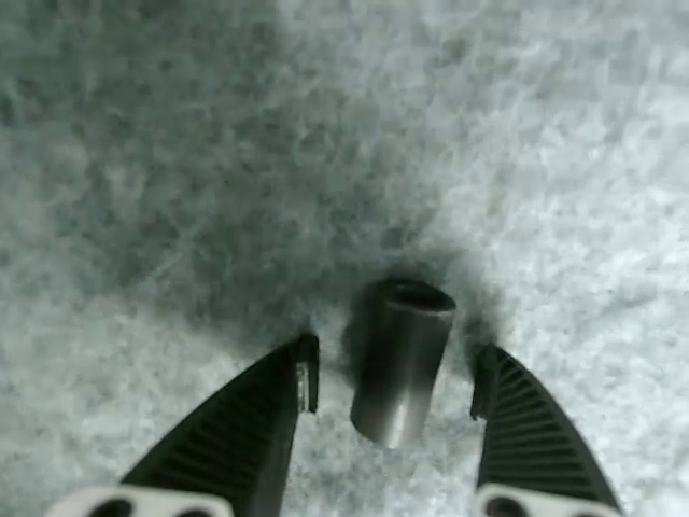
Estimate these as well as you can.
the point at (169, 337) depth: 11.6 cm
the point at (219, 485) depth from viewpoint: 8.0 cm
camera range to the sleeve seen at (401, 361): 10.1 cm
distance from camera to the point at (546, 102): 9.4 cm
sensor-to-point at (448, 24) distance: 9.0 cm
